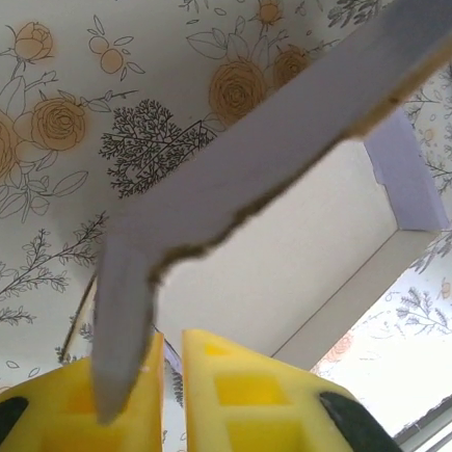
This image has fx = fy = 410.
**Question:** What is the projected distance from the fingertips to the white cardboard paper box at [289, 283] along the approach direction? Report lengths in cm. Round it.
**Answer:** 15 centimeters

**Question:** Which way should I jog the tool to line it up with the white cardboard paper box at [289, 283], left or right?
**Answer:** right

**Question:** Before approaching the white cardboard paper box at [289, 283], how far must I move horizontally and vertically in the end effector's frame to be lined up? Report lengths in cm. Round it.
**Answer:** right by 8 centimeters, then down by 9 centimeters

